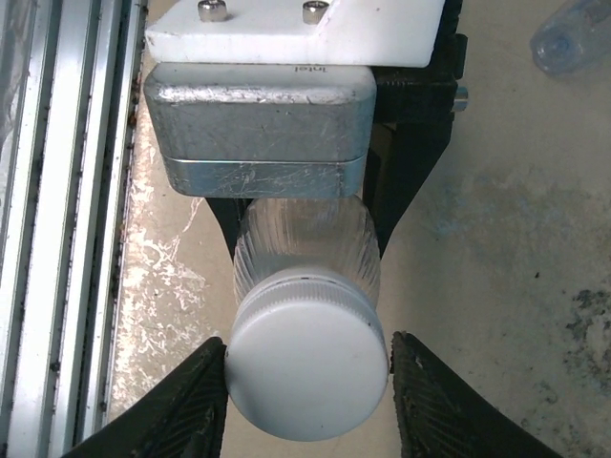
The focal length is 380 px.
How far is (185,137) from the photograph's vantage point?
67 mm

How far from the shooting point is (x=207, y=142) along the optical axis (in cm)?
6.8

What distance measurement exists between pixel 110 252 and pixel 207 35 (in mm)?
266

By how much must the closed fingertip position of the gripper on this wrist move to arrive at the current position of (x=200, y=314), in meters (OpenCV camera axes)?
(-0.083, 0.035, 0.193)

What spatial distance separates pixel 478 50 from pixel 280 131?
0.330m

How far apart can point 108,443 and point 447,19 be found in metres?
0.089

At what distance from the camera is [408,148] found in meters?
0.132

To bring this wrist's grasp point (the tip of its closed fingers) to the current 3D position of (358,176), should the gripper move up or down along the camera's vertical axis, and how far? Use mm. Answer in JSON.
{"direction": "up", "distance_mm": 43}

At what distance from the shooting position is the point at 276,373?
86 millimetres

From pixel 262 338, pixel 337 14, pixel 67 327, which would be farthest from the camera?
pixel 67 327

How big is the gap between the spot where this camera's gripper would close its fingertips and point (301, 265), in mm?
23

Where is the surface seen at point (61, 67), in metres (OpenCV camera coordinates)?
(-0.192, -0.125, 0.291)

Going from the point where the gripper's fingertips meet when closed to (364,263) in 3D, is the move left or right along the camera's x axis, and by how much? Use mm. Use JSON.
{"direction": "right", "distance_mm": 20}

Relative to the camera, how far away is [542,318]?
12.37 inches

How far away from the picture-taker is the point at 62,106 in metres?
0.289

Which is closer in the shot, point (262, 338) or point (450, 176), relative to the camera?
point (262, 338)

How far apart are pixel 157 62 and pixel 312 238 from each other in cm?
7.0

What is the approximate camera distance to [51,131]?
28.7 cm

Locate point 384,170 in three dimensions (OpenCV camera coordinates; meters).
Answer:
(0.029, -0.021, 0.138)

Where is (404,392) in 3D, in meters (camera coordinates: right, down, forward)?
(0.022, 0.038, 0.085)

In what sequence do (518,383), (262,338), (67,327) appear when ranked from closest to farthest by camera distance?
1. (262,338)
2. (67,327)
3. (518,383)

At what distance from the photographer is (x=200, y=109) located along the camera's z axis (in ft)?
0.209

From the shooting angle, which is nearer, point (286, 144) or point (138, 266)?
point (286, 144)

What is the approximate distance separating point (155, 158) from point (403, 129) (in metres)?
0.225

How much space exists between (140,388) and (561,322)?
0.348 m

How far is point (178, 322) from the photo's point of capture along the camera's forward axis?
11.30 inches

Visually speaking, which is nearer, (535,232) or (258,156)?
(258,156)
